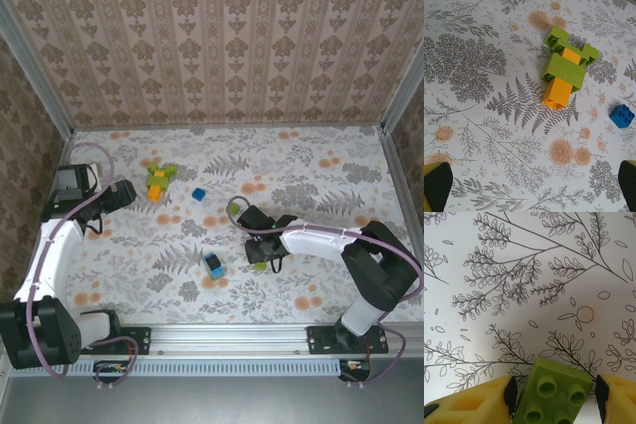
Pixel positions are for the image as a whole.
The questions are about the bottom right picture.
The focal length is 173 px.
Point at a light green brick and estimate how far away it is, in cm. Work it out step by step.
Position in the image: (558, 377)
Edge pixels: (524, 389), (580, 408)
Span in pixels = √((580 − 524)² + (408 − 389)²) = 59 px
Physical span ≈ 3.1 cm
Distance from the camera = focal length × physical span / span in pixels = 173 × 3.1 / 59 = 9.1 cm
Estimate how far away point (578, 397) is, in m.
0.085
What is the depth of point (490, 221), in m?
0.083
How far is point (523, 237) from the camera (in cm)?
8.4
